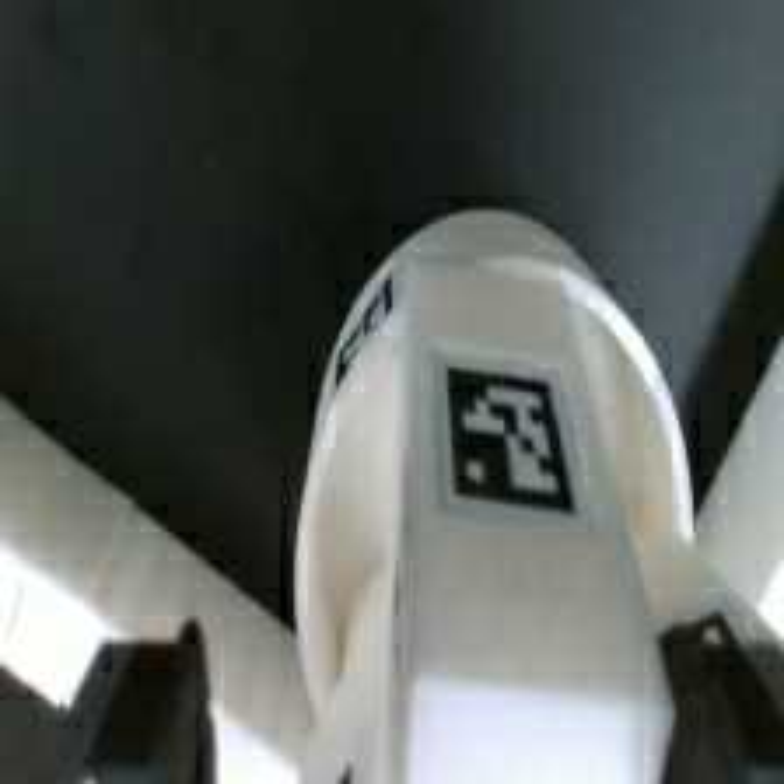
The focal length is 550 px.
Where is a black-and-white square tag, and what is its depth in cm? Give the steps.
Pixel: (509, 435)
Endpoints: (441, 446), (570, 439)
Size in pixels = √((570 - 441)² + (446 - 439)²) = 129 px
Physical size ≈ 2.4 cm
Depth = focal length · physical size / size in pixels = 550 · 2.4 / 129 = 10.2 cm
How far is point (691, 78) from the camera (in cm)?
14.6
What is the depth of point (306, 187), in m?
0.151
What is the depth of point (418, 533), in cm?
8.5
